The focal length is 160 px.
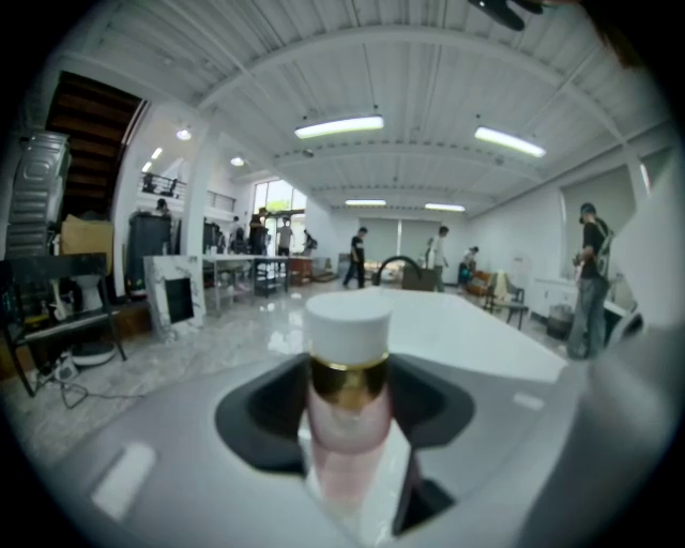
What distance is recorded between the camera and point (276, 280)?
3.41m

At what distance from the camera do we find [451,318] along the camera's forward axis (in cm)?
72.6

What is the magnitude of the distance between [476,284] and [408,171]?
3.52m

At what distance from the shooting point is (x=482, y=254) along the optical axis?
421.2cm

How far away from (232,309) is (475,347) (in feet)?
8.39

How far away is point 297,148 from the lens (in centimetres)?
250.4

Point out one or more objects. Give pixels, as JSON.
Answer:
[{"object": "bottle", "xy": [348, 428]}]

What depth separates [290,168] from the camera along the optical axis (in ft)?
10.69

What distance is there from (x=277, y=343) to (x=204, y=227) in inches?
78.58

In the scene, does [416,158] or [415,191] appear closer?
[416,158]

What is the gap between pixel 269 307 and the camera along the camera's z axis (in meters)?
2.30

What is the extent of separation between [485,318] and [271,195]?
7.17m

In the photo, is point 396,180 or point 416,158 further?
point 396,180

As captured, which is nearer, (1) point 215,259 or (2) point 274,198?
(1) point 215,259

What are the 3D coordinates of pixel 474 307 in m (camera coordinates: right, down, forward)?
(0.864, 0.217, 0.888)

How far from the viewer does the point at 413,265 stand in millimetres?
640

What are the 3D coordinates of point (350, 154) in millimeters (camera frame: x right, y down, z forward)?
(111, -2070, 2398)

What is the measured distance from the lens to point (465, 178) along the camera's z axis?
286.9 centimetres
